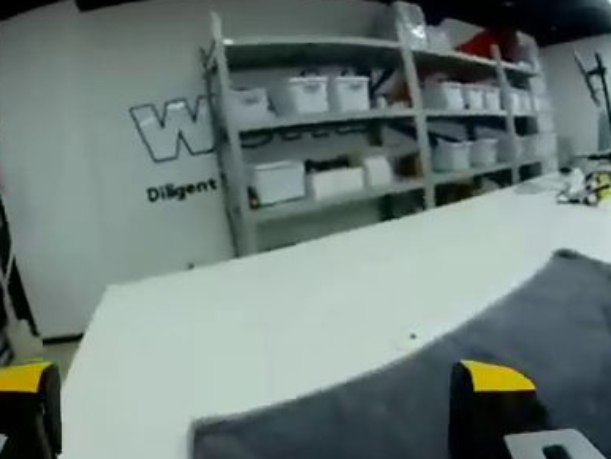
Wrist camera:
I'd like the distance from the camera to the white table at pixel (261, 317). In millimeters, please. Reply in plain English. From where the picture was taken, the white table at pixel (261, 317) is about 546 mm away.
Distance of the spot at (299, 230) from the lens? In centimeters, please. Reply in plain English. Relative to the camera, the spot at (299, 230) sits at a depth of 274.8 cm.
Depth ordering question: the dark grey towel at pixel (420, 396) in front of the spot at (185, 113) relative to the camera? Yes
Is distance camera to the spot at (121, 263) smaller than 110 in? Yes
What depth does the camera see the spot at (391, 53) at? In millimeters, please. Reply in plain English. The spot at (391, 53) has a depth from the camera of 2465 mm.
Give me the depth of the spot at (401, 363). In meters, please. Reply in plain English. The distance between the lens and the spot at (401, 363) is 0.368 m.
